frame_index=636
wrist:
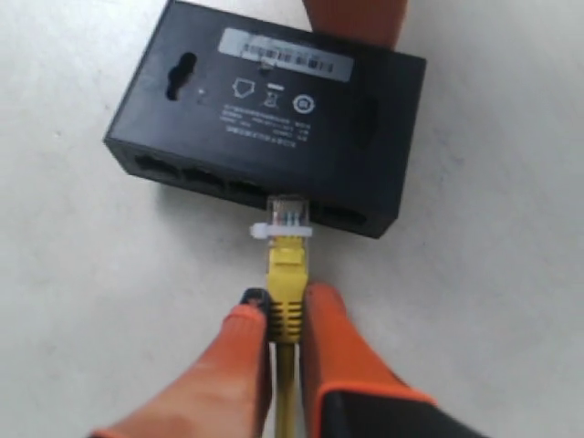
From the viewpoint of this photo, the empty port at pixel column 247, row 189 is 0.135 m away.
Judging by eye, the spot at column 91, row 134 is 0.155 m from the camera.
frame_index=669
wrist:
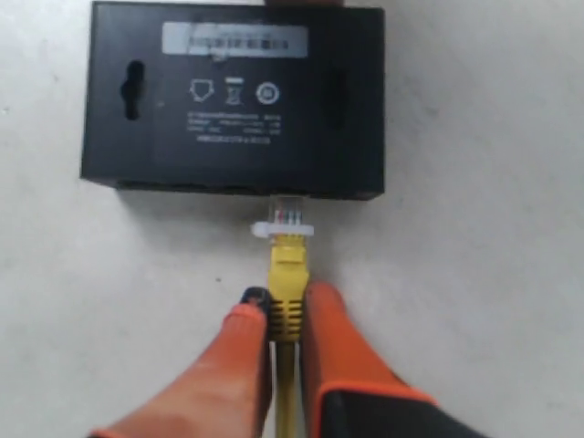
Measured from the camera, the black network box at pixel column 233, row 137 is 0.121 m away.
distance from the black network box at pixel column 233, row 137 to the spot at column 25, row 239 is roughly 0.077 m
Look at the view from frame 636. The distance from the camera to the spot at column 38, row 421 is 0.141 m.
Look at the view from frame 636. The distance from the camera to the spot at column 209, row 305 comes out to 0.146 m.
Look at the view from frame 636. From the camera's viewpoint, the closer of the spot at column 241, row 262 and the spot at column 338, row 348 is the spot at column 338, row 348.
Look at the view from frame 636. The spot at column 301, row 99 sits 0.129 m from the camera.
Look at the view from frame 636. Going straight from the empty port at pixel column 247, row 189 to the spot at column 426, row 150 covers 0.063 m.
